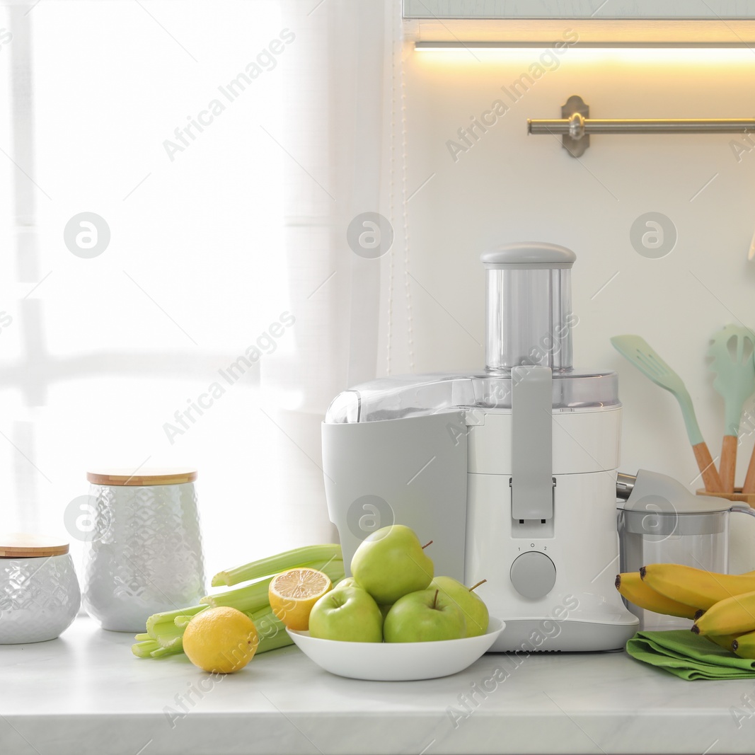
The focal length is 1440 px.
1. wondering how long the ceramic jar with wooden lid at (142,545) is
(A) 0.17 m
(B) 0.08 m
(A) 0.17 m
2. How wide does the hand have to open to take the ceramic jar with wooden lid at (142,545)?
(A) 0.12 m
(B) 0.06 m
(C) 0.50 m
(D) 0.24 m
(A) 0.12 m
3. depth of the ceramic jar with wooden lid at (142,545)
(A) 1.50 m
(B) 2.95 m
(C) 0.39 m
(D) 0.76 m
(A) 1.50 m
